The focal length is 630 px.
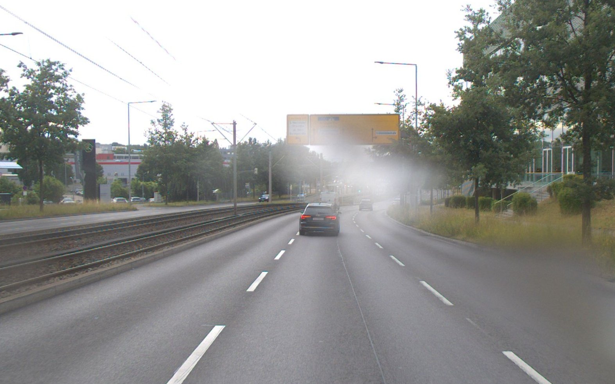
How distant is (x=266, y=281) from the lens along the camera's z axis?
12.1 metres

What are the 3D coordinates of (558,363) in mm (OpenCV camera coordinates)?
(2446, 1601, 6021)

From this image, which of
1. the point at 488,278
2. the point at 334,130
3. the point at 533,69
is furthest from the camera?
the point at 334,130

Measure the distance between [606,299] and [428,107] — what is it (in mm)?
18265

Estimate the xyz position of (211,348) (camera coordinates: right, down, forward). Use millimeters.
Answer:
(-998, 1550, 6595)

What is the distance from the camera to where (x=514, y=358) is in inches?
246

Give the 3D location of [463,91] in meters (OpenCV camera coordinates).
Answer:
(6.63, -4.09, 26.58)

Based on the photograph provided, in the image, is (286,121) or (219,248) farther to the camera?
(286,121)

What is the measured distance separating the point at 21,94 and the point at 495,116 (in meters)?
36.4

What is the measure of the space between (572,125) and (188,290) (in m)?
9.27

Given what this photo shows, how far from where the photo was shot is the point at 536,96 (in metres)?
17.2

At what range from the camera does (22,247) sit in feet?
62.6

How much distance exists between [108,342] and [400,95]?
7126cm

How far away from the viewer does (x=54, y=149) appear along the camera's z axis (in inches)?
1922

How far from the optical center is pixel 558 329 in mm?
7724

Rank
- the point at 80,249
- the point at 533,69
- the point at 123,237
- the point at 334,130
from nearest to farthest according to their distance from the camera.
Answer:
the point at 533,69 → the point at 80,249 → the point at 123,237 → the point at 334,130

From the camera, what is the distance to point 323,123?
184 feet

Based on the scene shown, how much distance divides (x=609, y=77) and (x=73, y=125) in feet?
142

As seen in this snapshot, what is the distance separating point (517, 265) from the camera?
15.7 m

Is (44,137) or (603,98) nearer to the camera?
(603,98)

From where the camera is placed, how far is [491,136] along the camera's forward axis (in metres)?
26.7

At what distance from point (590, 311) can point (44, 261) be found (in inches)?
542

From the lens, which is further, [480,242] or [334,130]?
[334,130]
